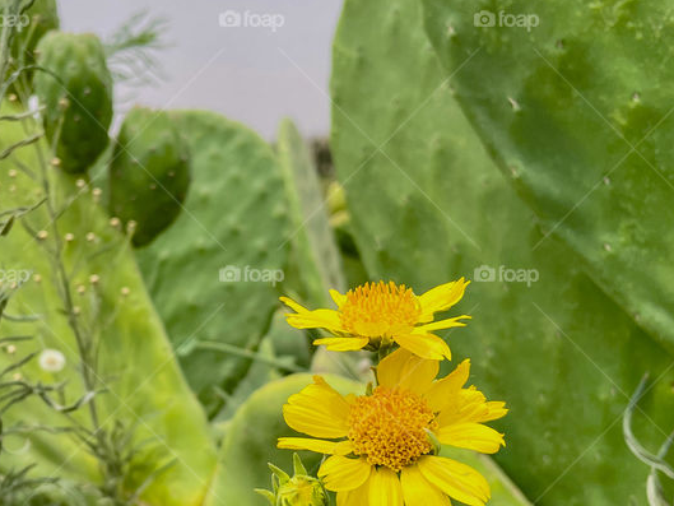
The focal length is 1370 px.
The flower center near (391, 427): how wide?
-> 0.018 metres.
How far apart are the flower petal near (427, 505) and the yellow flower near (398, 444) in real space, point to point?
-> 0.014 metres.
Find the distance between the flower petal near (427, 505) and the camera.
(A) 0.150 metres
(B) 0.210 metres
(C) 0.293 metres
(D) 0.107 metres
-> (C) 0.293 metres
